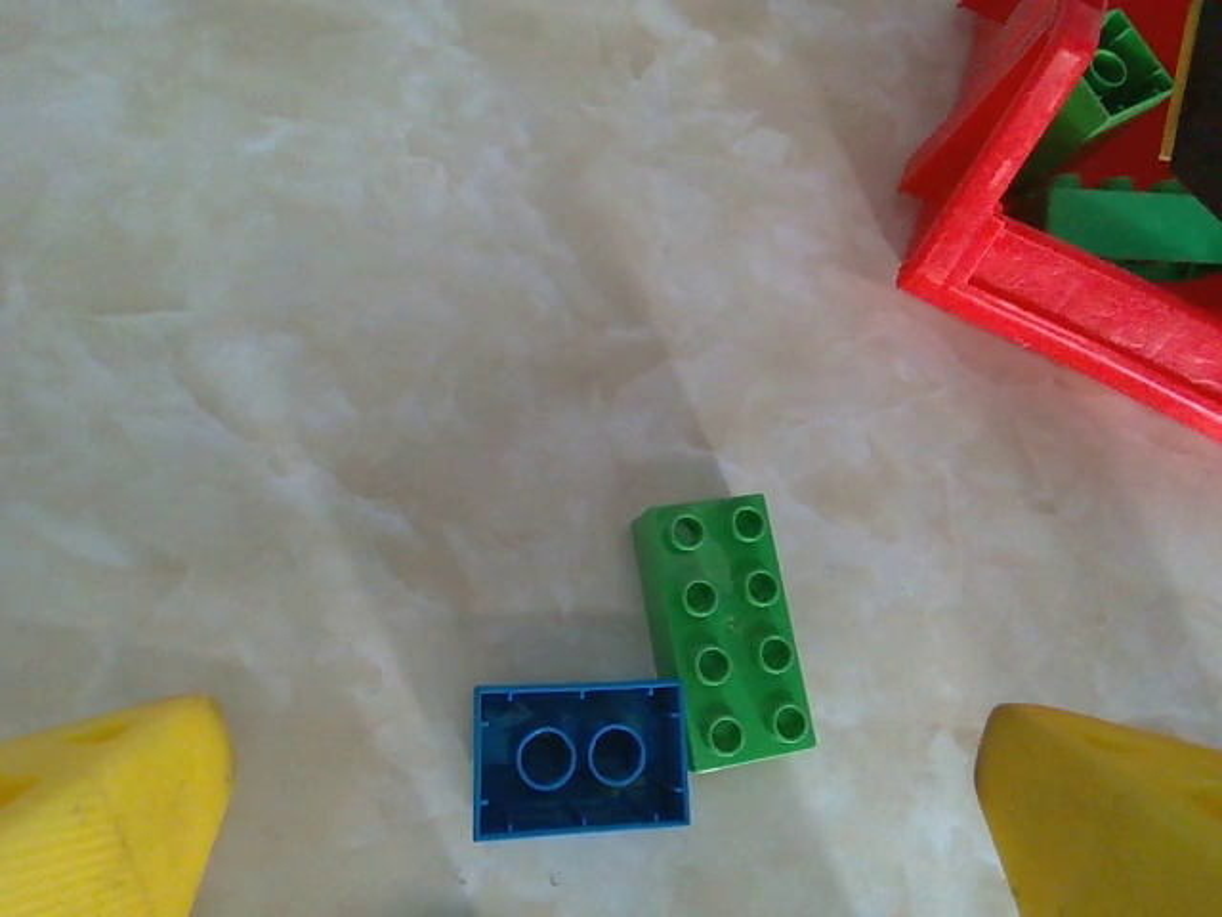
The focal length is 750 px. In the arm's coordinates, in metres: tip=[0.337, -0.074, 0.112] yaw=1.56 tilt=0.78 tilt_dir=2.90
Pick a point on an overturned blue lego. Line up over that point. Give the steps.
Overturned blue lego: pixel (577, 759)
Spot straight below the gripper: (522, 720)
Error right in the image ≈ 0.012 m
Error up in the image ≈ -0.008 m
Image right, in the arm's axes = (cos(yaw), sin(yaw)) = (cos(1.56), sin(1.56)) = (0.011, 1.000)
Image up, in the arm's axes = (-sin(yaw), cos(yaw)) = (-1.000, 0.011)
Move = error right · image right + error up · image up = 0.012 · (0.011, 1.000) + (-0.008) · (-1.000, 0.011) = (0.008, 0.012) m
Goal = tip + move = (0.337, -0.074) + (0.008, 0.012) = (0.345, -0.062) m
Length of the move = √(0.008² + 0.012²) = 0.014 m
Lined up to begin with (within 0.02 m)? 0.014 < 0.02, so yes
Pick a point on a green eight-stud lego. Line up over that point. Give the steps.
Green eight-stud lego: pixel (726, 633)
Spot straight below the gripper: (522, 720)
Error right in the image ≈ 0.048 m
Error up in the image ≈ 0.021 m
Image right, in the arm's axes = (cos(yaw), sin(yaw)) = (cos(1.56), sin(1.56)) = (0.011, 1.000)
Image up, in the arm's axes = (-sin(yaw), cos(yaw)) = (-1.000, 0.011)
Move = error right · image right + error up · image up = 0.048 · (0.011, 1.000) + 0.021 · (-1.000, 0.011) = (-0.020, 0.048) m
Goal = tip + move = (0.337, -0.074) + (-0.020, 0.048) = (0.317, -0.026) m
Length of the move = √((-0.020)² + 0.048²) = 0.052 m
Lined up to begin with (within 0.02 m)? 0.052 ≥ 0.02, so no
